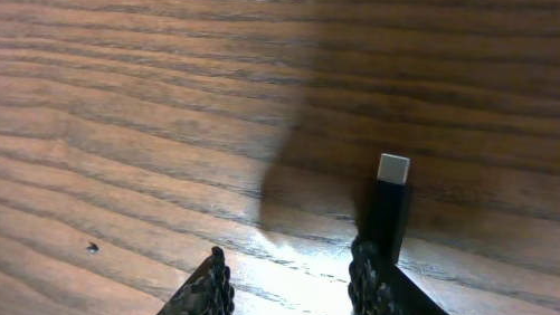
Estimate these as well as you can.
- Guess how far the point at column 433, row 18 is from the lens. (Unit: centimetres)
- 9.4 centimetres.
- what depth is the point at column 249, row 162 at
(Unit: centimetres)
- 11.5 centimetres.
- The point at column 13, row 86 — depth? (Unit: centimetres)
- 13.7 centimetres.
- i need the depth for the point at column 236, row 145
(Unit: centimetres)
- 11.6 centimetres.
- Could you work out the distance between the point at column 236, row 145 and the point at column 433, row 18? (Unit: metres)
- 0.067 metres.
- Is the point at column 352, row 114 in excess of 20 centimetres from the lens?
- No.
